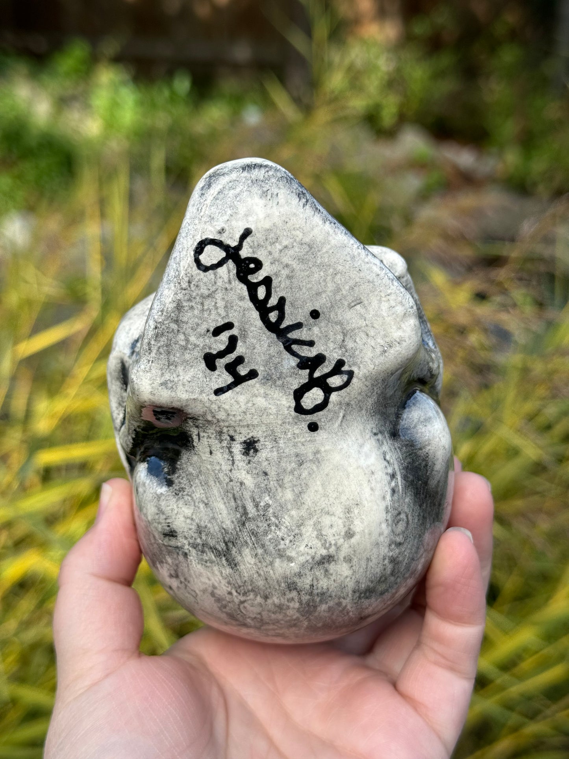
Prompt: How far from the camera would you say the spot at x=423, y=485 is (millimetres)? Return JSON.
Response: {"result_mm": 289}

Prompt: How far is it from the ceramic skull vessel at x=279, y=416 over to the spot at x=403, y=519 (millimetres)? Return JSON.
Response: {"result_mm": 44}

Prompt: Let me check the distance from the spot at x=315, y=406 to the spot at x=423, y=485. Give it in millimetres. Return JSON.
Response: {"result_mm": 39}

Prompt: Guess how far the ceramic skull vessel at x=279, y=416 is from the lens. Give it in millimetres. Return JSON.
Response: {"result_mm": 278}

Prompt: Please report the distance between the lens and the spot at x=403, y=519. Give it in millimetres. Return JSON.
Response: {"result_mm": 282}

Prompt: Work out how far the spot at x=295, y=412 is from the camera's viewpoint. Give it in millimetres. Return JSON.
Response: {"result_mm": 278}

